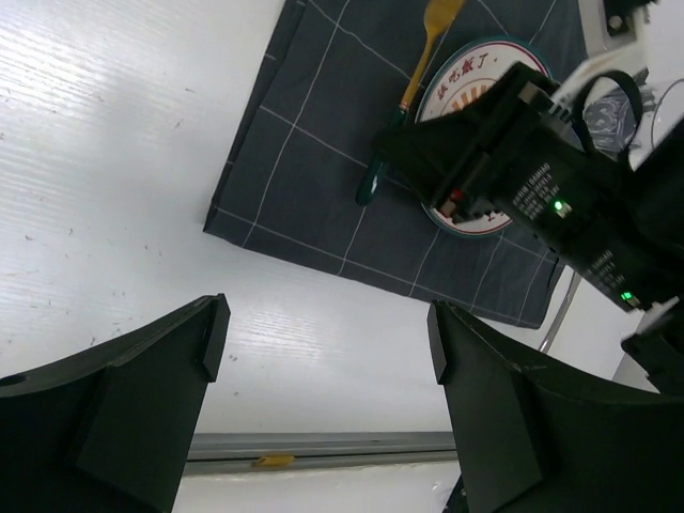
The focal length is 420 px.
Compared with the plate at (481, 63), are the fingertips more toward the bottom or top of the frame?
Bottom.
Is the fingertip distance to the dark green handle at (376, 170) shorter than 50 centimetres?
Yes.
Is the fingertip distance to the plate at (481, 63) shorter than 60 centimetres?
Yes.
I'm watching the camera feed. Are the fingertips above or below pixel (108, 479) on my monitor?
Above.
